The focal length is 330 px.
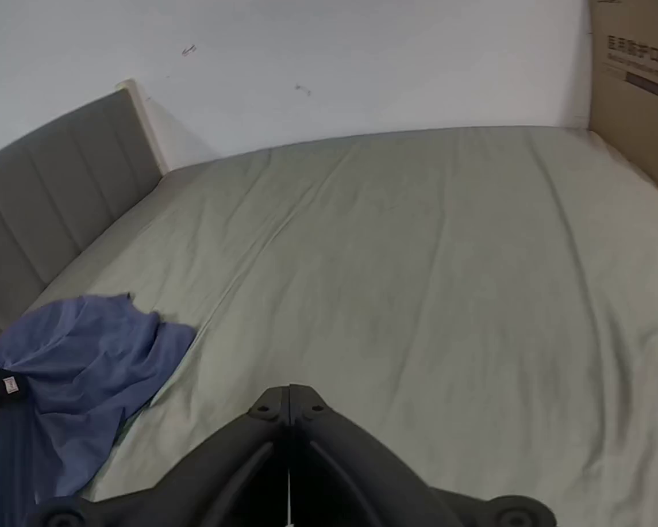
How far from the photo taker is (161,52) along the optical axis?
835mm

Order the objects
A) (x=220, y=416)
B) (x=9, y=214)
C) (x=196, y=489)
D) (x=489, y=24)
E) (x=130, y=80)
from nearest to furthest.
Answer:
(x=196, y=489) < (x=220, y=416) < (x=9, y=214) < (x=489, y=24) < (x=130, y=80)

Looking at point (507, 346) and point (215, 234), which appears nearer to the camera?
point (507, 346)

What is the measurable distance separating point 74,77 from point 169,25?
50.8cm

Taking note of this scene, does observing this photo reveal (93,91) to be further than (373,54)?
Yes

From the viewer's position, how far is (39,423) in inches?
11.14

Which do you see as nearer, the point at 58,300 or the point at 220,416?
the point at 220,416

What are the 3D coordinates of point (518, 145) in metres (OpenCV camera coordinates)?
(0.495, -0.293, 0.722)

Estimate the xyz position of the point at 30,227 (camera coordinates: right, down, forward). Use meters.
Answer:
(-0.718, -0.085, 0.560)

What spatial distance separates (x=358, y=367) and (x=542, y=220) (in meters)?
0.40

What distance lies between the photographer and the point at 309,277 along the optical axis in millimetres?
467

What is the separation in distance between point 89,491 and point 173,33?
3.832 feet

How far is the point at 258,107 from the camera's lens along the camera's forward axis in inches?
37.28

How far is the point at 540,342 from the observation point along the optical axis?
31.2 cm

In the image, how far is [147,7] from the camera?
72.6cm

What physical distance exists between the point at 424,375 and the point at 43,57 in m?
1.67

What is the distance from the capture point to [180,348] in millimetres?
393

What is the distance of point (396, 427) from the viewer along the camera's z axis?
0.28 metres

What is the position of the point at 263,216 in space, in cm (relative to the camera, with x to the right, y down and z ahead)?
(-13.0, -9.4, 63.7)

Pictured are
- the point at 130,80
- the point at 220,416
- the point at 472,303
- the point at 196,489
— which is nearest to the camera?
the point at 196,489

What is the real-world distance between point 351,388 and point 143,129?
3.625 ft

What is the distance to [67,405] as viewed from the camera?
317mm

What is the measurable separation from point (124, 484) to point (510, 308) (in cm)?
47.7
